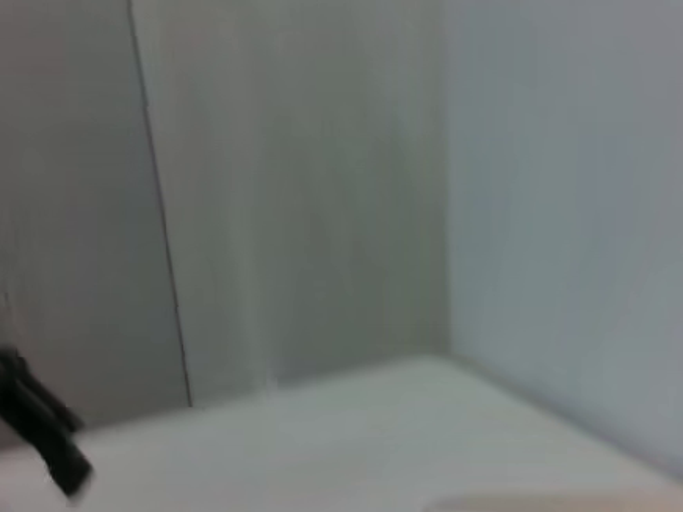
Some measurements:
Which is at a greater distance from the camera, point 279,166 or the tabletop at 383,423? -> point 279,166
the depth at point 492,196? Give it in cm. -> 78.6 centimeters
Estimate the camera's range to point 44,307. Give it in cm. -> 175.3 centimeters
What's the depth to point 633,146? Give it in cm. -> 62.7 centimeters
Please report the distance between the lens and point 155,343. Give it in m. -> 1.852 meters
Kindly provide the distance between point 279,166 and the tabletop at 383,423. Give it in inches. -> 28.6 inches
